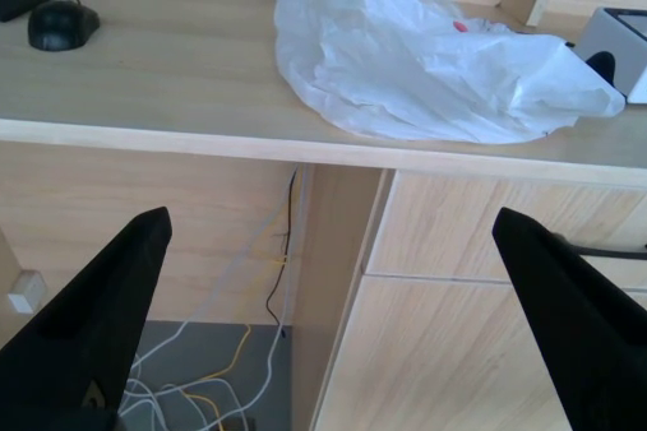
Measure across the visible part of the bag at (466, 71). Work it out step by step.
Actual size ≈ 25.9 cm
Endpoints: (276, 61), (607, 80)
Apparent size = √((607 − 276)² + (80 − 61)²) = 332 px
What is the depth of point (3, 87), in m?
0.333
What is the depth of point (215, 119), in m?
0.322
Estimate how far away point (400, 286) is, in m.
0.421
